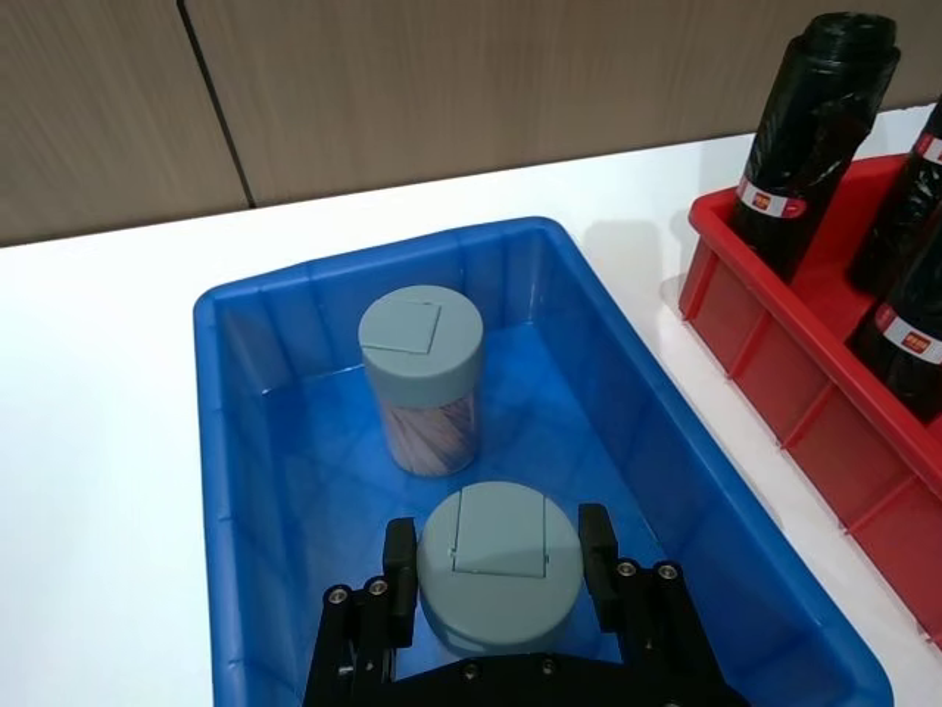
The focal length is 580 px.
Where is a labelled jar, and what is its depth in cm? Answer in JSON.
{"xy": [420, 332], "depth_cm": 21.7}
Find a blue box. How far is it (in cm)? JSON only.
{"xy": [586, 420], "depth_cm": 28.8}
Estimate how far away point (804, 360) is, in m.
0.257
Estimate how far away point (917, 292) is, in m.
0.202
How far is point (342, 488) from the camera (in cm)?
26.5
